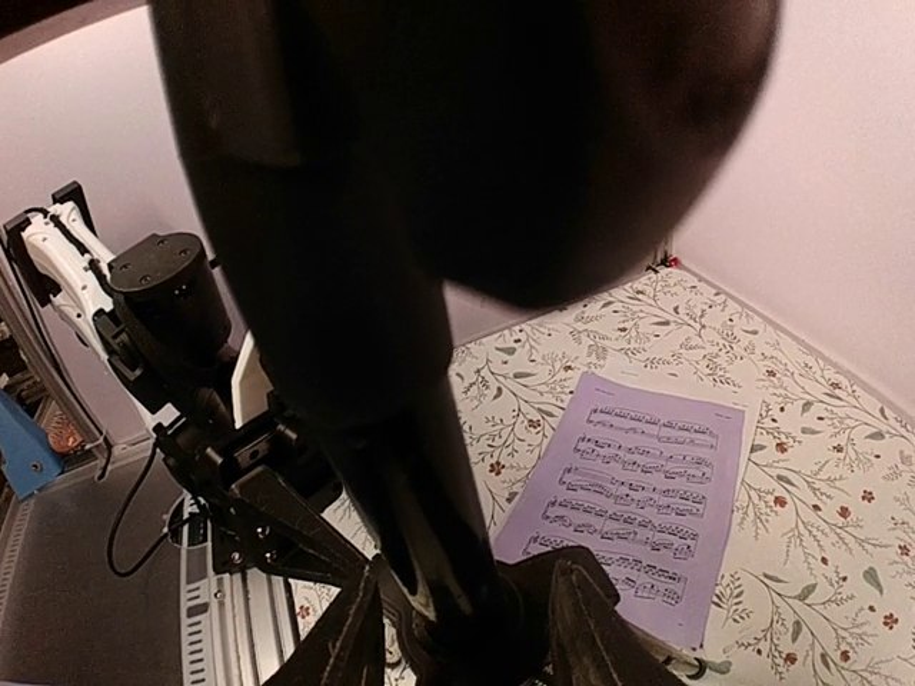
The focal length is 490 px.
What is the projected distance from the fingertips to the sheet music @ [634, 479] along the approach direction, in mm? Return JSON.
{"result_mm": 300}
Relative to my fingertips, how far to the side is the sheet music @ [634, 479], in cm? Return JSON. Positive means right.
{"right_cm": 18.1}
